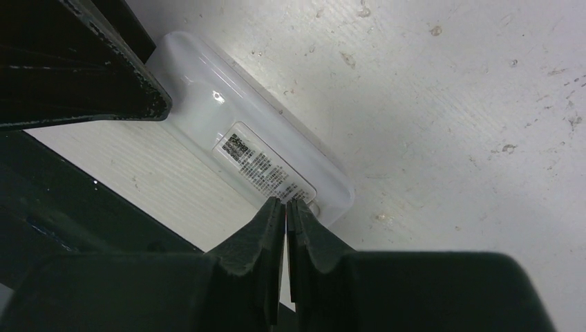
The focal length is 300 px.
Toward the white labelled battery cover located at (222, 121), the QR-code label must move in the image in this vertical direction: up.
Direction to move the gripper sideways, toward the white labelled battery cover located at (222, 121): left.
